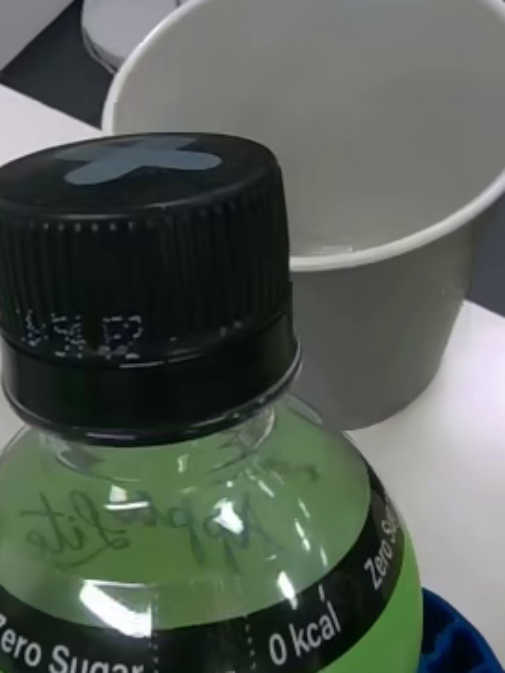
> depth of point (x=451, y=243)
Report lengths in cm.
31.4
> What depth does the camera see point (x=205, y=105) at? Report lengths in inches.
17.3
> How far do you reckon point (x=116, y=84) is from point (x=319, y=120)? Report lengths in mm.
162
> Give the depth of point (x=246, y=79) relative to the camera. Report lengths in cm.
44.6
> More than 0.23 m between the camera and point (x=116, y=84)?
Yep
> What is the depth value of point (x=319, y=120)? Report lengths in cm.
48.5
